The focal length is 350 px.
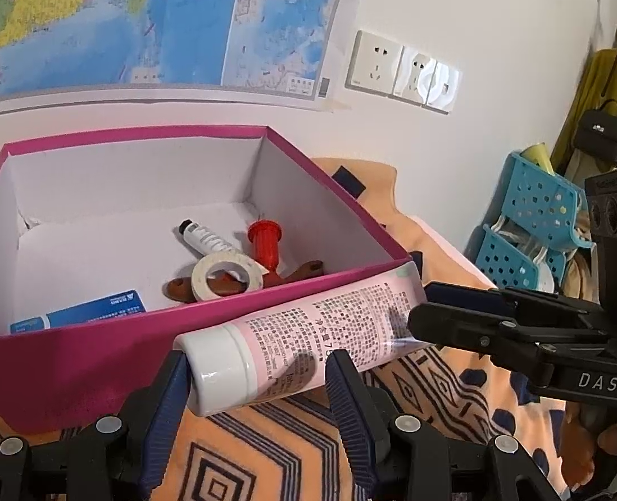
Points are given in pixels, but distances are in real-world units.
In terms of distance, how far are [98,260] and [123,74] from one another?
0.202m

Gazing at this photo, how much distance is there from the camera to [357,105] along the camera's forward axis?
1.569ft

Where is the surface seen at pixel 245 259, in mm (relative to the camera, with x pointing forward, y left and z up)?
(305, 56, -8)

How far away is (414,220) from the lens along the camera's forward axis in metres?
0.572

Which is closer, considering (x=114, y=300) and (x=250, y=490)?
(x=250, y=490)

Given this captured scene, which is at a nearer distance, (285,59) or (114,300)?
(114,300)

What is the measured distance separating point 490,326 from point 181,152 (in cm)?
33.0

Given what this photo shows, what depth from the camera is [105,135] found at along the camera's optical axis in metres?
0.285

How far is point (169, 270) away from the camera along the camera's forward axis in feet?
1.010

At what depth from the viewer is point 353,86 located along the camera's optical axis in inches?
17.92

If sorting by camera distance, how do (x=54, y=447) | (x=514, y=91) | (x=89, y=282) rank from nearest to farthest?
1. (x=54, y=447)
2. (x=89, y=282)
3. (x=514, y=91)

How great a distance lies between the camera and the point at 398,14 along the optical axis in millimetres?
412

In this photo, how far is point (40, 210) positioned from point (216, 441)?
0.295 metres

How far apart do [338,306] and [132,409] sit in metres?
0.100

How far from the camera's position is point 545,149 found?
725mm

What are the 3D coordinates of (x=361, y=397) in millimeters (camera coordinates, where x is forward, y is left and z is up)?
(89, -16, -40)

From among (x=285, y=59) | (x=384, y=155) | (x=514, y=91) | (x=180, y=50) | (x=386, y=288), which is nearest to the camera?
(x=386, y=288)

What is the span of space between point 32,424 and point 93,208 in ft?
0.807

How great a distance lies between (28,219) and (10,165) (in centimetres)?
6.9

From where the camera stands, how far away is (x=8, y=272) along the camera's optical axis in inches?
8.48

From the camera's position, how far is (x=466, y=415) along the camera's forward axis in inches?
10.15

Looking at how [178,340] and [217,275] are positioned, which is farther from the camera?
[217,275]

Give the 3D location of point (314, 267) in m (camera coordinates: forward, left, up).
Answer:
(0.332, -0.006, -0.016)
